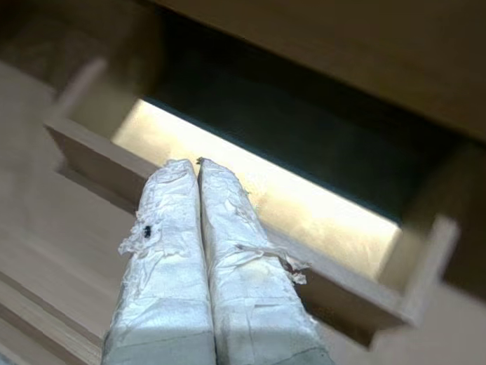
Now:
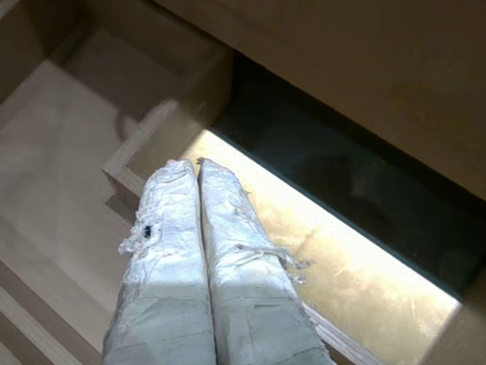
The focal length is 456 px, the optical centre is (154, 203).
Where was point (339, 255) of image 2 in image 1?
[286, 201]
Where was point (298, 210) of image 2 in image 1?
[241, 163]
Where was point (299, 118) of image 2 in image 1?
[233, 80]
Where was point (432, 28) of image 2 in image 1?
out of view
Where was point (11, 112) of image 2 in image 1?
out of view
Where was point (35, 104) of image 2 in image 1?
out of view
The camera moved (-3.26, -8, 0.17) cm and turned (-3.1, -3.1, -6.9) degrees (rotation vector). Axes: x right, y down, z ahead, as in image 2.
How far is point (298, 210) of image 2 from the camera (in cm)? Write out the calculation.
Match in image 1: (241, 163)
Lens distortion: small
Corrected for the turn = (241, 163) rotated by (3.1, 3.1, 6.9) degrees = (273, 150)
Parallax in y = 150 - 210 = -60 px
Pixels from centre = 150 - 203 = -53 px
Depth = (focal length * move down - pixels from centre * move ahead) / parallax = (456 * (-8) - (-53) * 0.17) / (-60) = (-3648 - (-9.01)) / (-60) = -3638.99 / (-60) = 60.6 cm
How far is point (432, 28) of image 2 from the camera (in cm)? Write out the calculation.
Match in image 1: out of view, so can't triangulate
Estimated depth: about 29.0 cm
